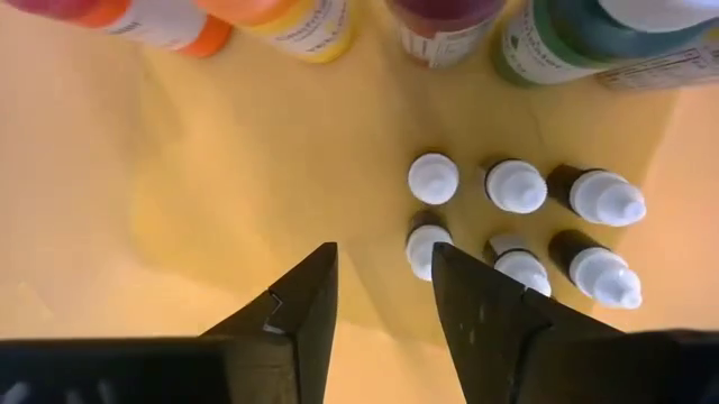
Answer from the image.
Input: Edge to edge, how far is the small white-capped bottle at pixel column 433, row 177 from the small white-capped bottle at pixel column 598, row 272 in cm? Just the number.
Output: 5
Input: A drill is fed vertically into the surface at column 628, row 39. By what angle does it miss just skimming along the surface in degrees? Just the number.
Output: 18
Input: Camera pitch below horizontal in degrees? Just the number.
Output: 75
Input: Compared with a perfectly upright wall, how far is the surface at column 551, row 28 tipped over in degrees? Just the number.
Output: 5
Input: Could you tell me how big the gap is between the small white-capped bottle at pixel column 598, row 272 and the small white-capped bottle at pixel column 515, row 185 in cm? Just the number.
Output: 3
